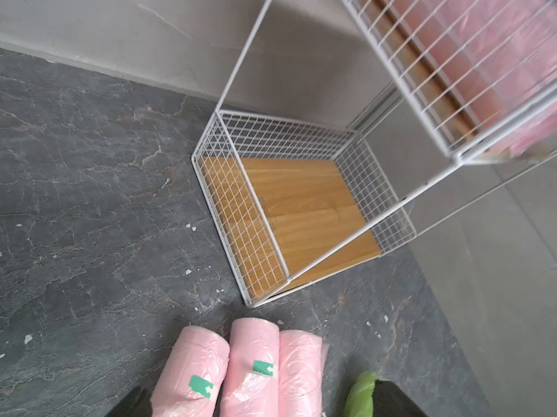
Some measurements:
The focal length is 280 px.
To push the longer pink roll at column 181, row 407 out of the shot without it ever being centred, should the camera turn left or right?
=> Right.
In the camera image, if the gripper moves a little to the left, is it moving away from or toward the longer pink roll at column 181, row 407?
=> Toward.
